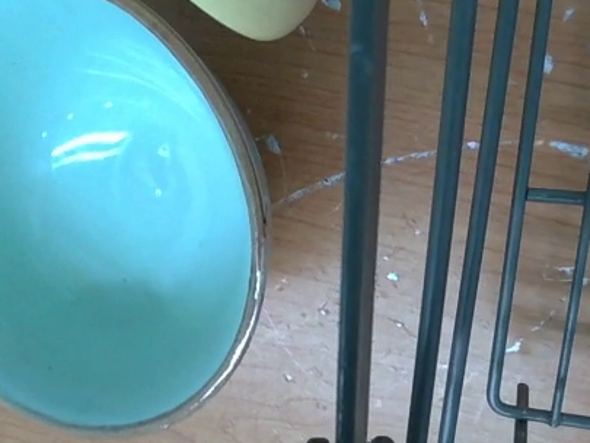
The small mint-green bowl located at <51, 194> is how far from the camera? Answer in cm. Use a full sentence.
The small mint-green bowl located at <51, 194> sits 18.9 centimetres from the camera.

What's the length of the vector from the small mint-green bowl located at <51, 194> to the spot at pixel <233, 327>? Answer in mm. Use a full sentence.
From the small mint-green bowl located at <51, 194> to the spot at pixel <233, 327> it is 88 millimetres.

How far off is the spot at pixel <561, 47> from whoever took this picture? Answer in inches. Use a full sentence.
The camera is separated from the spot at pixel <561, 47> by 6.0 inches.

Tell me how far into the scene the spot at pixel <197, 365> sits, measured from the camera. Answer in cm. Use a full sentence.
Measured from the camera, the spot at pixel <197, 365> is 15.0 centimetres away.

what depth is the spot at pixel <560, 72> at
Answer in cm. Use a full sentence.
The range from the camera to the spot at pixel <560, 72> is 15.4 centimetres.

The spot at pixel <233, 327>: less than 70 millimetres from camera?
nope

